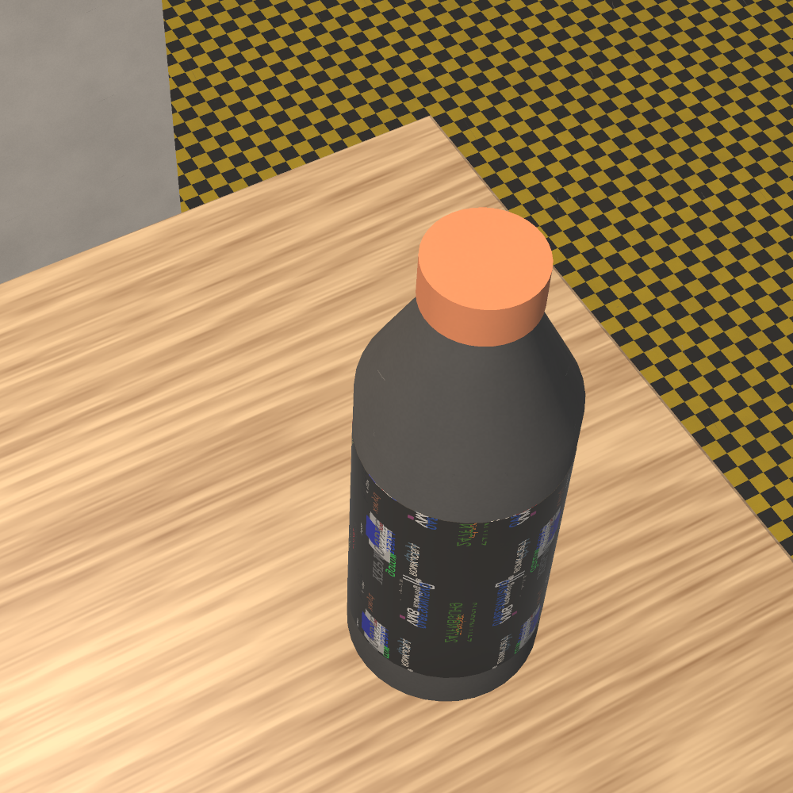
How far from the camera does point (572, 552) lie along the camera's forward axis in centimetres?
53.4

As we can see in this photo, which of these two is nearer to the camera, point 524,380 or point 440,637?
point 524,380

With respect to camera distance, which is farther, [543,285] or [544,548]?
[544,548]

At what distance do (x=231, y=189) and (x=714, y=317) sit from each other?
438 mm

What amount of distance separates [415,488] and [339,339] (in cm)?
16.8

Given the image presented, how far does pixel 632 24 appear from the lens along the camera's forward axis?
1.70 m

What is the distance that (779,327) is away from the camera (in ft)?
4.86

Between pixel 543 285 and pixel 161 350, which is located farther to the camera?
pixel 161 350

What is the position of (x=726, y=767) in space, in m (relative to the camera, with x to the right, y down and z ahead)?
(0.093, 0.105, 0.494)

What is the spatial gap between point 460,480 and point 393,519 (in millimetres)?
31

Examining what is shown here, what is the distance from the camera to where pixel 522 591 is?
463 millimetres

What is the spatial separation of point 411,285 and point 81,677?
17.8 cm

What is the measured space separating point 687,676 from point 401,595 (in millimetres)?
101

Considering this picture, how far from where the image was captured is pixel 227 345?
0.57 meters

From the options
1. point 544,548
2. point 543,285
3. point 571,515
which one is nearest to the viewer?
point 543,285

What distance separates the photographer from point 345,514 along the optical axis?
1.767 ft

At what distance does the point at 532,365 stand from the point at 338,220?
22.1 centimetres

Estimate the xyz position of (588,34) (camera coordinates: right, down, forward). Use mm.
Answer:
(186, -350, 1686)

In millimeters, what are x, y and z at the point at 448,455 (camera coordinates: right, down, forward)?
(12, 14, 408)

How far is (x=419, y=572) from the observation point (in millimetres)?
447

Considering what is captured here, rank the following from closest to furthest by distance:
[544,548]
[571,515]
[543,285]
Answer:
[543,285]
[544,548]
[571,515]

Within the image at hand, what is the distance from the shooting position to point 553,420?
412mm

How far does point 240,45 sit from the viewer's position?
1.66 m
